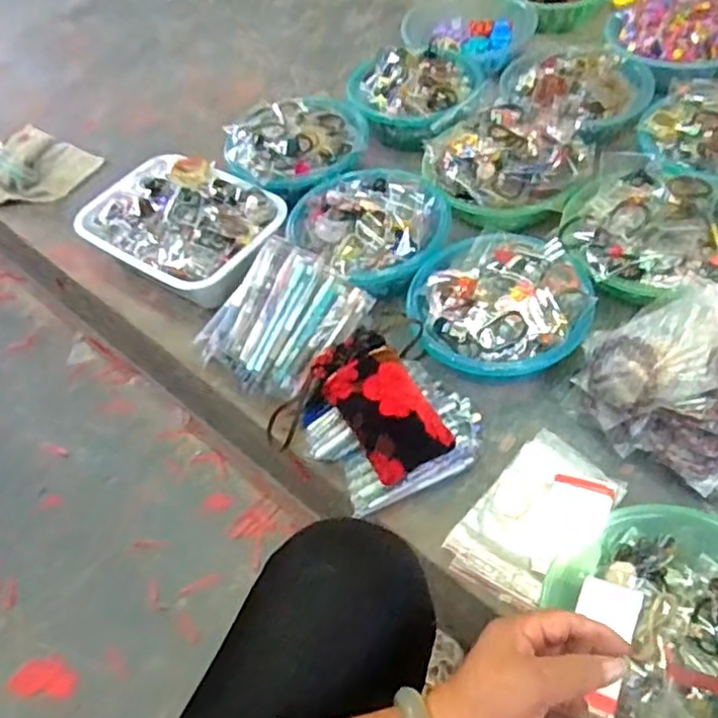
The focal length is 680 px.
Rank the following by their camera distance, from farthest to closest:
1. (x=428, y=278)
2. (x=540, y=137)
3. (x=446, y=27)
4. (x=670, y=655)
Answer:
1. (x=446, y=27)
2. (x=540, y=137)
3. (x=428, y=278)
4. (x=670, y=655)

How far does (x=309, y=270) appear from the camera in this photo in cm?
84.5

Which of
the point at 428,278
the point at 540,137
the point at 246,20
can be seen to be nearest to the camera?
the point at 428,278

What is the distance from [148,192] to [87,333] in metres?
0.336

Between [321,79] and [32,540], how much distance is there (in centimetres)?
96.7

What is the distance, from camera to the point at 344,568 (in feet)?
1.499

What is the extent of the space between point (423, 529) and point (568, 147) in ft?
1.959

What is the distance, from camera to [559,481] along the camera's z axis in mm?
741

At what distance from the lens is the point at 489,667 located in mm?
356

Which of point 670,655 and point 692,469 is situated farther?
point 692,469

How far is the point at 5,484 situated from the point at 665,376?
965 mm

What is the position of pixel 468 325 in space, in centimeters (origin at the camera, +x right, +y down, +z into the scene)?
(13.3, -3.8, 81.6)

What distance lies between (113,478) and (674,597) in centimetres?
83.8

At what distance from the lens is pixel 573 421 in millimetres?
809

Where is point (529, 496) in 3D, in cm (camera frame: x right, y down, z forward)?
(19.3, 15.6, 74.2)

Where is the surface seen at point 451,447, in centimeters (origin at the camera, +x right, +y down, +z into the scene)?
(10.2, 9.8, 73.5)

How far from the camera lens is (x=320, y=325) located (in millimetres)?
841

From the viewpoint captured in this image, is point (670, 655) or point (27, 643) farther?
point (27, 643)

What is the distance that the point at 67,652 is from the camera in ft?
2.952

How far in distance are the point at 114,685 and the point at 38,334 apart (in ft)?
2.199

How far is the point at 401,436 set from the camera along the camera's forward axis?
732 millimetres

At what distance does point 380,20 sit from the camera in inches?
59.17

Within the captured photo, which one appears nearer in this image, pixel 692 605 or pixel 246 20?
pixel 692 605
